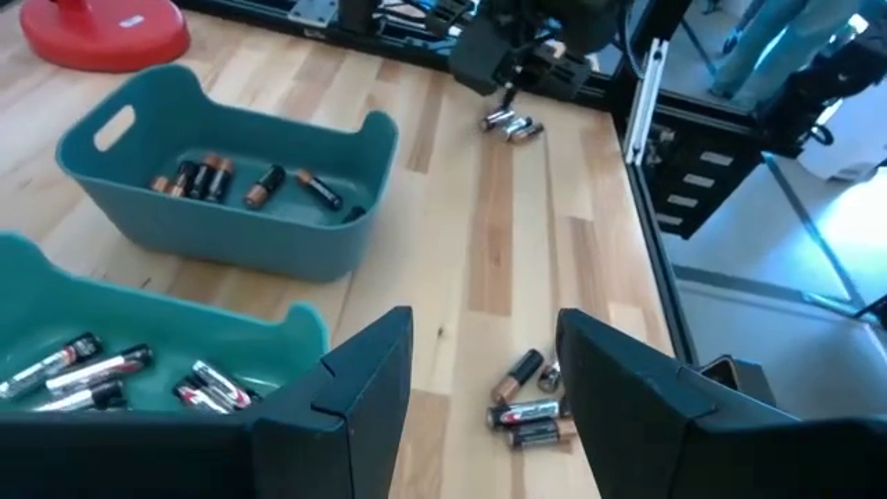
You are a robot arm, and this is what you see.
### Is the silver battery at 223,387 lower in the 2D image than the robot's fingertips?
yes

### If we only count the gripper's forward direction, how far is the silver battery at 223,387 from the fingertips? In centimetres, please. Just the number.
13.1

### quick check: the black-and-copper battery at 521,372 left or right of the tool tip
right

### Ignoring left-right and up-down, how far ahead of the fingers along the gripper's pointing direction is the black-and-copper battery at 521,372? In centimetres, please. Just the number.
17.6

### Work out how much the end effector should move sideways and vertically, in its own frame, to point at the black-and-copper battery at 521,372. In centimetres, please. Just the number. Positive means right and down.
(4.2, 13.3)

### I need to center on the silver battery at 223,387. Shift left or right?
left

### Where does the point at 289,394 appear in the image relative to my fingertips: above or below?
below

